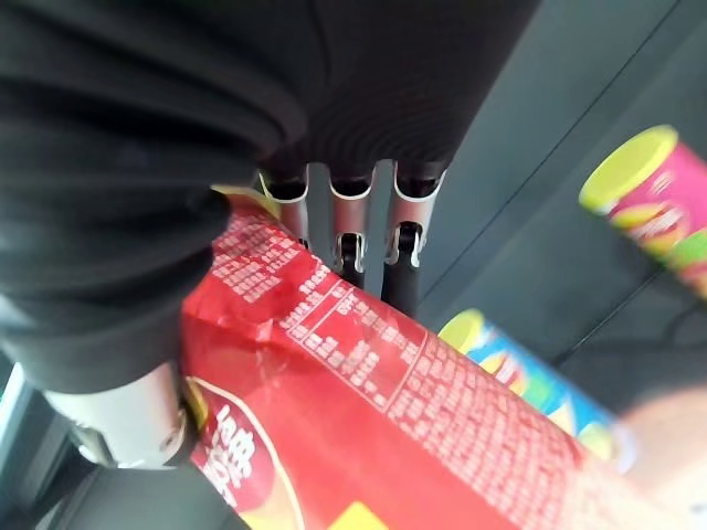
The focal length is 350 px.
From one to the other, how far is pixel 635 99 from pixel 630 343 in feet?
0.88

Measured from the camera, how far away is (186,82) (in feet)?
0.15

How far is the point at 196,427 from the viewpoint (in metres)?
0.09

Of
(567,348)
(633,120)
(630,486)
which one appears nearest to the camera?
(630,486)

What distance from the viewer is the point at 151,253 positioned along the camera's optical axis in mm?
55

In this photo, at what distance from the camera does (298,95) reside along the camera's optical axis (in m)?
0.06

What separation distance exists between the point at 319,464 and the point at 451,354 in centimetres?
4.4

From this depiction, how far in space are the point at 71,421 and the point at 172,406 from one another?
0.091ft

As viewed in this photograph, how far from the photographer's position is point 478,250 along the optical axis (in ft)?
1.59

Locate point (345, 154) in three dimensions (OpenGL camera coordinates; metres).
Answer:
(0.002, 0.033, -0.091)

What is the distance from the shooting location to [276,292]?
9.2 cm

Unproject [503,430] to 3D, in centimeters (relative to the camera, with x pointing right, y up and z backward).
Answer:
(3.9, -3.5, -8.1)

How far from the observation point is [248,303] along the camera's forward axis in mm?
88

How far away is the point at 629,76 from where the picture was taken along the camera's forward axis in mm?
370

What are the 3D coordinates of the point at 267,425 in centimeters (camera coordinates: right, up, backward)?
(-1.5, -3.1, -7.6)

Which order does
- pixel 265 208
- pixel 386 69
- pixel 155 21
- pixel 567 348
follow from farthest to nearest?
pixel 567 348
pixel 265 208
pixel 386 69
pixel 155 21

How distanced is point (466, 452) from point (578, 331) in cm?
48.3

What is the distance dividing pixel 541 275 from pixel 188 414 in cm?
49.4

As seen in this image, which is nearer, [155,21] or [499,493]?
[155,21]

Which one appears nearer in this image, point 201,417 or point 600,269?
point 201,417

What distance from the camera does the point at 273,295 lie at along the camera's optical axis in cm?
9.1

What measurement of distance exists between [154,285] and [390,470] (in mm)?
59
